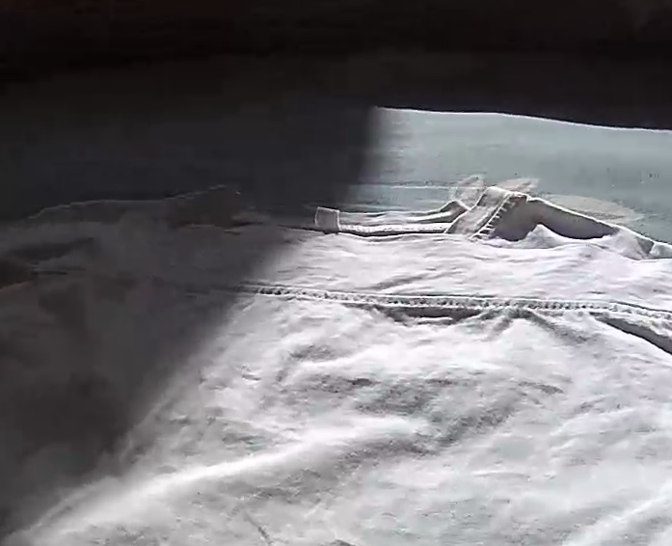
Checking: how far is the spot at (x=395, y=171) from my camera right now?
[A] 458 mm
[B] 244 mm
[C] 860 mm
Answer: [A]
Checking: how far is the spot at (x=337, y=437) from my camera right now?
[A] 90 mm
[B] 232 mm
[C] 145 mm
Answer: [B]
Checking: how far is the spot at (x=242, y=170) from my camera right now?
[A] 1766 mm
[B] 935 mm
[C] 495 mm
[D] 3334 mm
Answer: [C]
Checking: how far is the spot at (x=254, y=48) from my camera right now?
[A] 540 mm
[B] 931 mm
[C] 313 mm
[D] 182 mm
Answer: [B]
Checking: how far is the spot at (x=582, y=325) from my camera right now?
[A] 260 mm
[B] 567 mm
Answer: [A]
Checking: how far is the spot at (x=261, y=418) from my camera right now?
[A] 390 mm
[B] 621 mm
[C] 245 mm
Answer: [C]
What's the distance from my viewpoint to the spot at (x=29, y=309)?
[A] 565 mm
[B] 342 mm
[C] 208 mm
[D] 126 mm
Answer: [B]
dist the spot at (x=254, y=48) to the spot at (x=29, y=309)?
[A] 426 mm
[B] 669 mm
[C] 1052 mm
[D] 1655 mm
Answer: [B]
